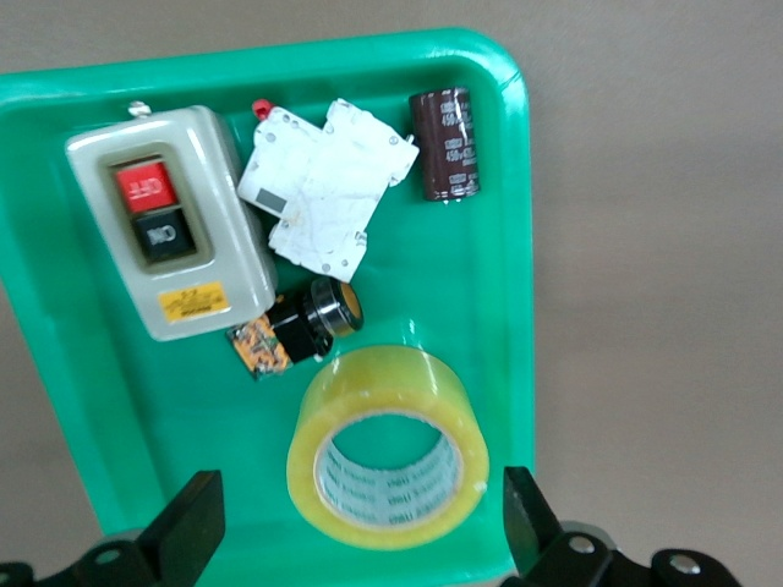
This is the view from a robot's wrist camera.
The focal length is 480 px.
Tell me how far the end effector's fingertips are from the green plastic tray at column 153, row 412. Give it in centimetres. 18.9 cm.
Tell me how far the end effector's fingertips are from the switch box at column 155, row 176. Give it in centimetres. 14.9 cm.
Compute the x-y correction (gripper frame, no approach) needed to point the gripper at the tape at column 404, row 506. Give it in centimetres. 1.6 cm right and 7.5 cm down.
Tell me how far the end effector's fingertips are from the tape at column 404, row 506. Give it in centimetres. 13.9 cm.
